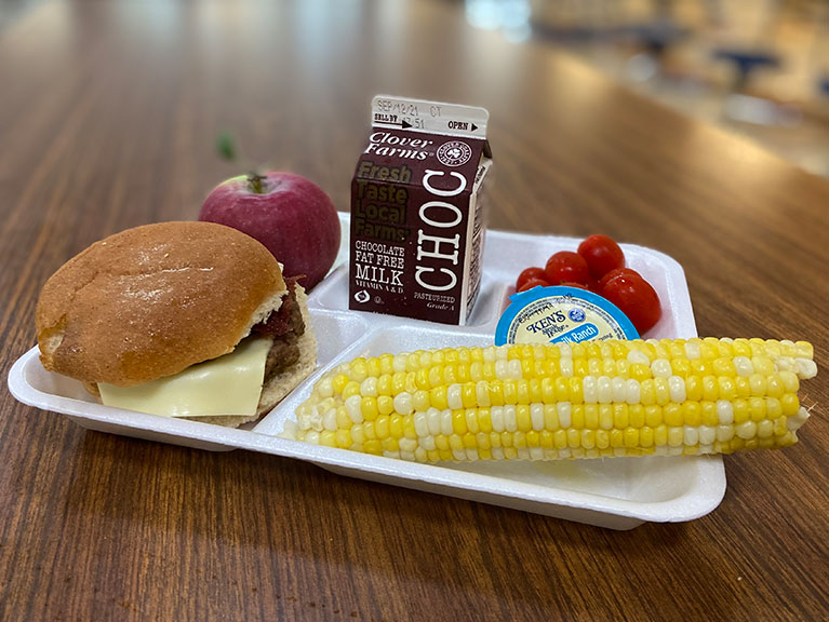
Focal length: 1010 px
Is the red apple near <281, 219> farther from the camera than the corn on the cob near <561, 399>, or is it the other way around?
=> The red apple
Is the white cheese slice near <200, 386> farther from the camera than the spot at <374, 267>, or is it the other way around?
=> The spot at <374, 267>
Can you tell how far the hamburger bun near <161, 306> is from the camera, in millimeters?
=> Roughly 353 millimeters
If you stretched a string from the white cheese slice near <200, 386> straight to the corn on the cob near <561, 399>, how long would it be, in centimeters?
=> Roughly 13 centimeters
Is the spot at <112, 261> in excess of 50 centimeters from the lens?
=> No
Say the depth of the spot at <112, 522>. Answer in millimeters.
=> Roughly 329 millimeters
